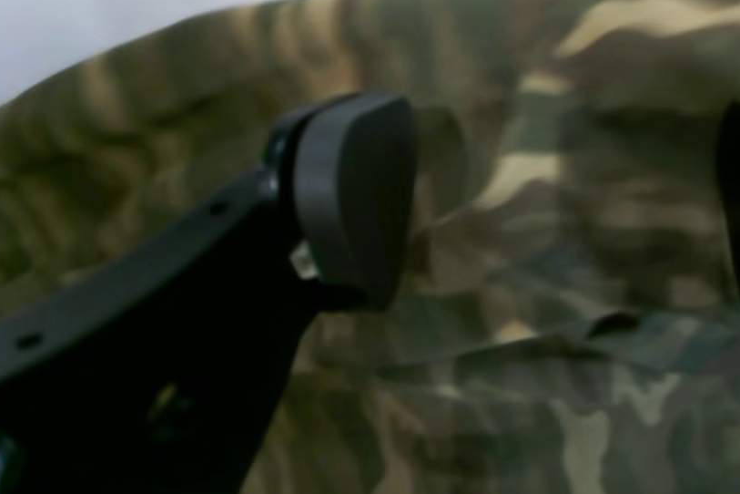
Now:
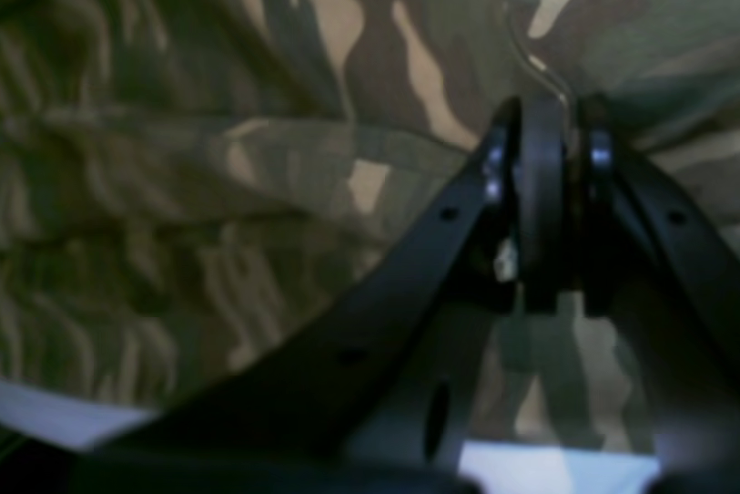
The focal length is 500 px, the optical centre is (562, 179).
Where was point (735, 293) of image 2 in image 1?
on the gripper
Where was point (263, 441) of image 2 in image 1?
on the gripper
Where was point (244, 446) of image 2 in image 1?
on the gripper
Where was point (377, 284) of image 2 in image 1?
on the gripper
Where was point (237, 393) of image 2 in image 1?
on the gripper
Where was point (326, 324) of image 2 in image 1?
on the gripper
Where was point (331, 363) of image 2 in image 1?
on the gripper
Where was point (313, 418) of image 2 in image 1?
on the gripper
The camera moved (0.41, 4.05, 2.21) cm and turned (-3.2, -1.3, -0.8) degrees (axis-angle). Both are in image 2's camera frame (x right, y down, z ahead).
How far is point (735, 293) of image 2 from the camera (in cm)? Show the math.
Same point in image 1: it moves with the camera, so can't triangulate
Depth ≈ 6.5 cm
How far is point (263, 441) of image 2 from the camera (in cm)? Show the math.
Same point in image 1: it moves with the camera, so can't triangulate
Depth ≈ 4.5 cm
